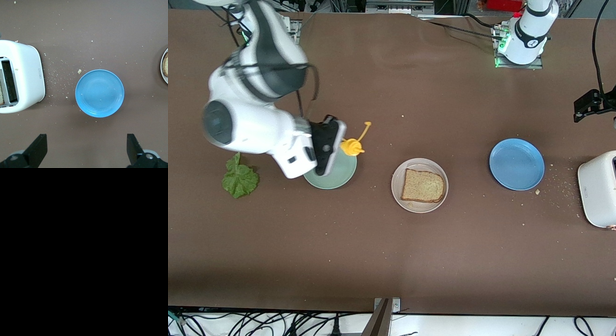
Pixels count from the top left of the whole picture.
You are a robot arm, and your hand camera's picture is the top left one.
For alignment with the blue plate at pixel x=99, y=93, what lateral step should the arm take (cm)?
right by 2.4

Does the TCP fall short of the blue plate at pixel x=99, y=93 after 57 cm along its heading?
no

